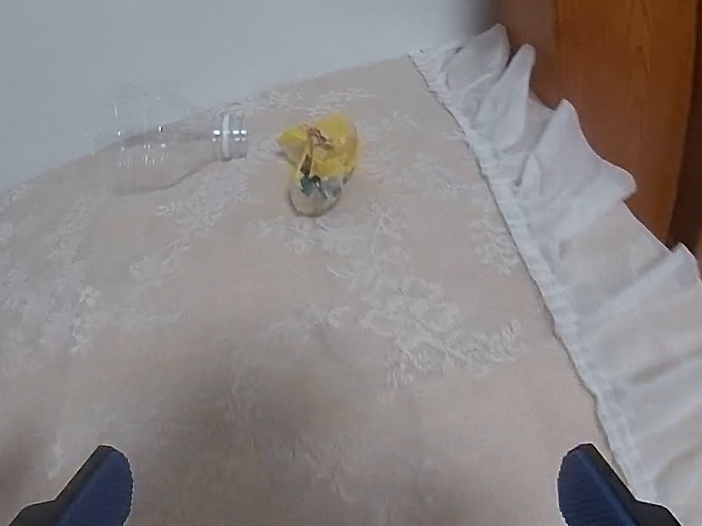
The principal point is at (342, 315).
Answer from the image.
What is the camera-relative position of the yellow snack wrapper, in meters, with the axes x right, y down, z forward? (-0.015, -0.094, 0.301)
